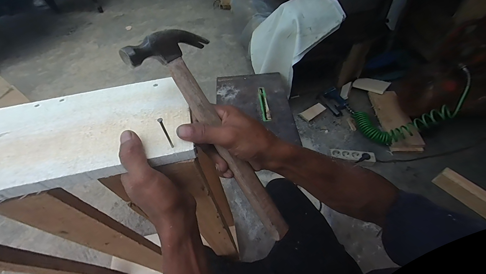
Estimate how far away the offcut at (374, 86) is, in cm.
125.7
